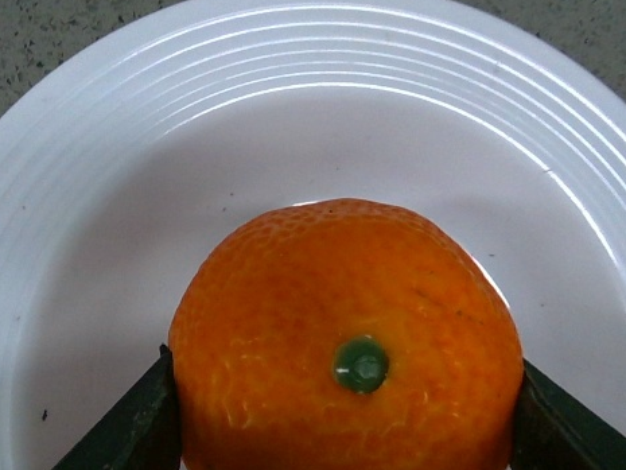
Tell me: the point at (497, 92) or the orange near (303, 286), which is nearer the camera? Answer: The orange near (303, 286).
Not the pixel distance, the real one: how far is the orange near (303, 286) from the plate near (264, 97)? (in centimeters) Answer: 8.1 centimeters.
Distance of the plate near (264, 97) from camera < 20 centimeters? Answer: Yes.
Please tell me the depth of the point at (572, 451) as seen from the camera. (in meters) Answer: 0.076 meters.
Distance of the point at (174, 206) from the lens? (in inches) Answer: 5.7 inches.
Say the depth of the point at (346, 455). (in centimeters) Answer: 7.6 centimeters.
